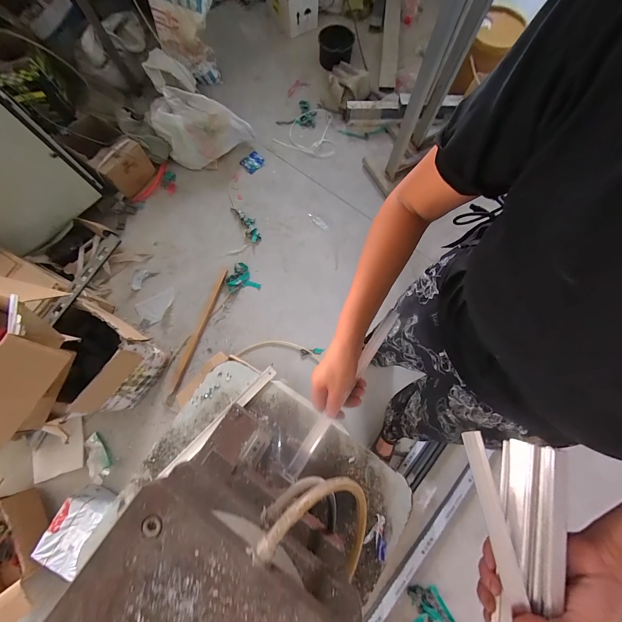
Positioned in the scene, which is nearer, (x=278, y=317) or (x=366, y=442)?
(x=366, y=442)

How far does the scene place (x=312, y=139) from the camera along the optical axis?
5.868ft

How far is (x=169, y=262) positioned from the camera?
1543 millimetres

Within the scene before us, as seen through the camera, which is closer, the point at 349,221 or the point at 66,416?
the point at 66,416

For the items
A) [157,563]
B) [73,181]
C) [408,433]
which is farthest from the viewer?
[73,181]

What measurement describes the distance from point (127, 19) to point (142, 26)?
0.147 metres

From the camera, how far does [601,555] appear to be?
27.1 centimetres

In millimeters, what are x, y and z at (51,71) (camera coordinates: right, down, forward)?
(-1442, -1332, 1552)

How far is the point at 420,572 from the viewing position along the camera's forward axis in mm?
1165

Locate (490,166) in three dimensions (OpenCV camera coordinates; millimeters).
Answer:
(161, -129, 250)

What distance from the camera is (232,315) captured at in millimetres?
1471

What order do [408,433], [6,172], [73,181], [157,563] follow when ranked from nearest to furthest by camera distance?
[157,563] → [408,433] → [6,172] → [73,181]

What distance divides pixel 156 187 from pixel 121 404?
1208 mm

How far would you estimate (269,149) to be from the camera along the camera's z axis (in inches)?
67.51

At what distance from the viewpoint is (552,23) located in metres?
0.174

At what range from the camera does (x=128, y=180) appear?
5.057ft

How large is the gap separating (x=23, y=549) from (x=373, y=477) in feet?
4.815

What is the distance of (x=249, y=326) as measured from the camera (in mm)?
1475

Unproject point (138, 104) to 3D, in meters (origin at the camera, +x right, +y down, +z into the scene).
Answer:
(-1.160, -1.389, 1.874)

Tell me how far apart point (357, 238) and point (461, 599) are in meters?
1.648

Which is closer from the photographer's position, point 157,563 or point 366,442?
point 157,563

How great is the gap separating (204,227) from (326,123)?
1.008 metres

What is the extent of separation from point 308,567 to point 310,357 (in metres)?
1.127
